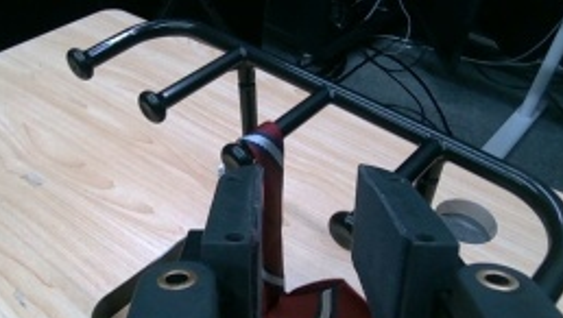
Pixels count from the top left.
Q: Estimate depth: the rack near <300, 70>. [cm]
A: Roughly 18.6 centimetres
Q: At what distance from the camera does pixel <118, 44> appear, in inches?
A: Roughly 8.1 inches
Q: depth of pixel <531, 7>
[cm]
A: Roughly 171.0 centimetres
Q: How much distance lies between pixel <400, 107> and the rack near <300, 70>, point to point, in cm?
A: Roughly 149.2 centimetres
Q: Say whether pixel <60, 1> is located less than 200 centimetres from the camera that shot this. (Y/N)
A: Y
